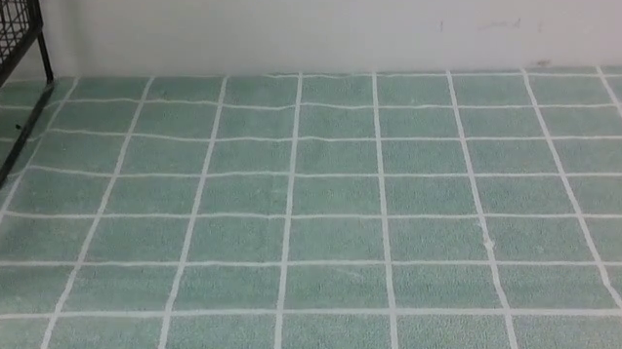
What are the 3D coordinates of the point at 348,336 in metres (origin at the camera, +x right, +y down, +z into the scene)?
(0.015, 0.066, 0.358)

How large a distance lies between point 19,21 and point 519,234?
12.57 inches

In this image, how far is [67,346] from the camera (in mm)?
356

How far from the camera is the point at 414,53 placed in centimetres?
57.4

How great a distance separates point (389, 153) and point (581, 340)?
17.1 centimetres

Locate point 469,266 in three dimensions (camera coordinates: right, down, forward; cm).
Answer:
(7.1, 4.2, 39.8)

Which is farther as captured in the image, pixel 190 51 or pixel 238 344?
pixel 190 51

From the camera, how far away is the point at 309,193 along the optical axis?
17.99 inches

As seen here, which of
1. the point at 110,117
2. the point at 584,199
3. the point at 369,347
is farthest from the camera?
the point at 110,117

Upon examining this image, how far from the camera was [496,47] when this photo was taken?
57.0 cm

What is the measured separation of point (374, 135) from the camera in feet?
1.667

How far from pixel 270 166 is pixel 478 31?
0.570ft

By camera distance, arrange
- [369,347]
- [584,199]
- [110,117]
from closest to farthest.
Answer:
[369,347], [584,199], [110,117]

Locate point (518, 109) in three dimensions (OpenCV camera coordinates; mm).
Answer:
(122, -38, 529)

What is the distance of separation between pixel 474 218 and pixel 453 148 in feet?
0.228

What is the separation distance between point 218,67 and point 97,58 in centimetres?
7.8

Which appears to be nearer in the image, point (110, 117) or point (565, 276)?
point (565, 276)

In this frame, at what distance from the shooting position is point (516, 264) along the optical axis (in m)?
0.399

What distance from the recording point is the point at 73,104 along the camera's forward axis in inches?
21.75

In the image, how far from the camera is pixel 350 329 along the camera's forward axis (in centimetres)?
36.2

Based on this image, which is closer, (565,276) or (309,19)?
(565,276)

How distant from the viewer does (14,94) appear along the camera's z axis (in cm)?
56.6

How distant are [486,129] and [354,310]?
18.1 cm
